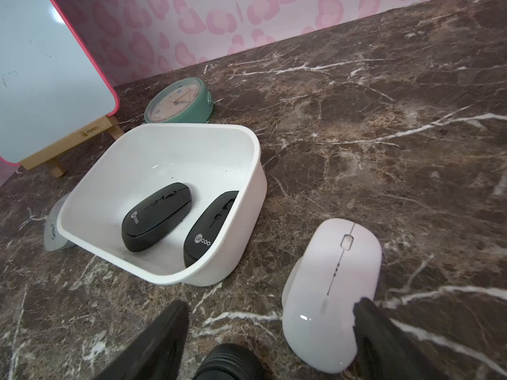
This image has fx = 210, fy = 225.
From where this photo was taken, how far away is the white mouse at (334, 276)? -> 0.161m
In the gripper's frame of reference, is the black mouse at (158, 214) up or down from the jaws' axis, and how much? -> 0.052m down
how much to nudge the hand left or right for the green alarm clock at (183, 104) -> 0.152m to the left
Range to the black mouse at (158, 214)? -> 0.259m
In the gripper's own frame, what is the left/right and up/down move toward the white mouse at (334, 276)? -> 0.050m to the right, 0.038m down
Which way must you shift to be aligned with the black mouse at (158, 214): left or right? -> Left
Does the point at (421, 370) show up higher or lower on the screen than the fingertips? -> Lower
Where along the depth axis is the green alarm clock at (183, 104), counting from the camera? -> 0.382m
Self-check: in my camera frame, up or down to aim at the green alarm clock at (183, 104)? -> Up
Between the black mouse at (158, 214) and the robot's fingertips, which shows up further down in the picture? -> The robot's fingertips
